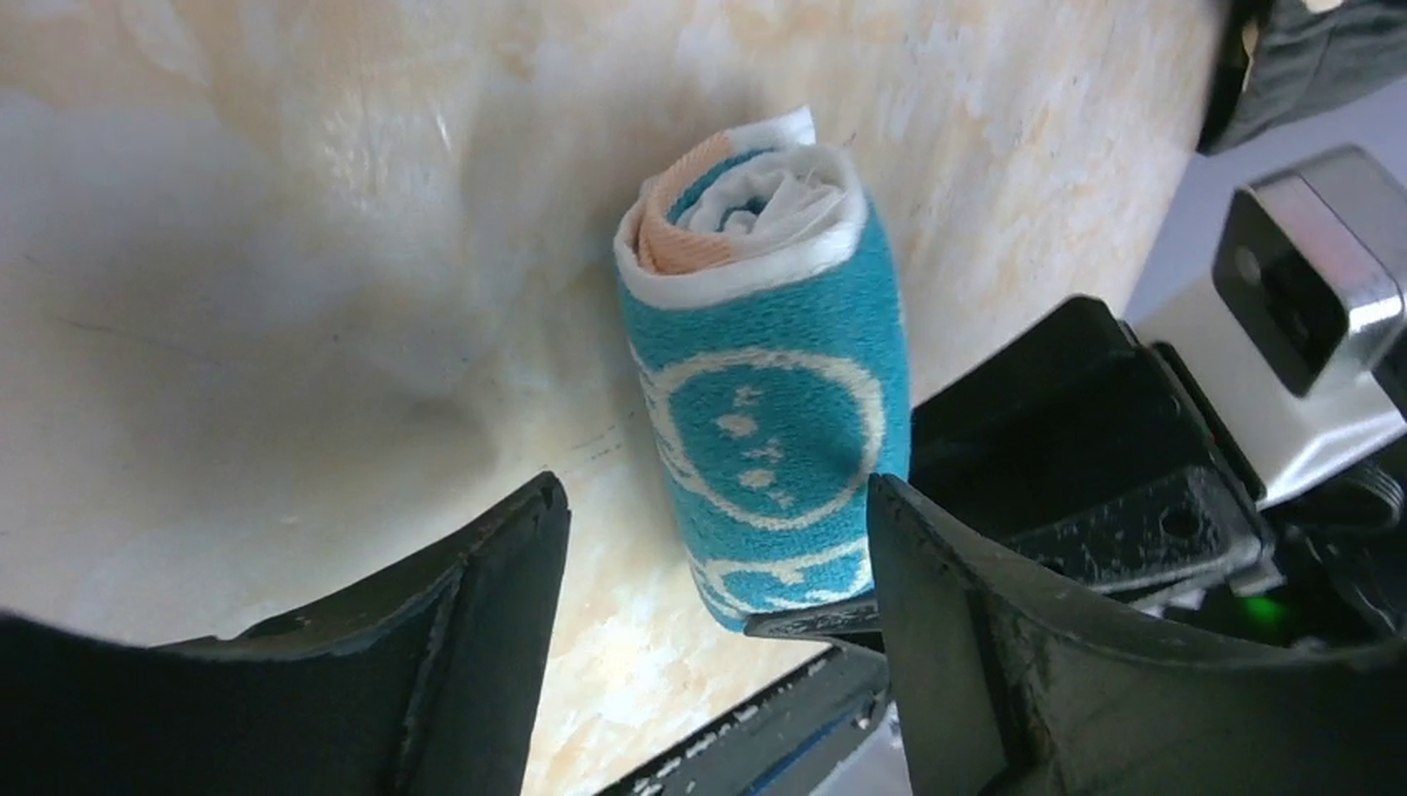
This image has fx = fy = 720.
How broad is the towel? I need it in cm. Answer: 5cm
Checking: how far is the towel from my camera right now? I need it in cm. Answer: 12cm
How long is it, the towel? I need it in cm. Answer: 11cm
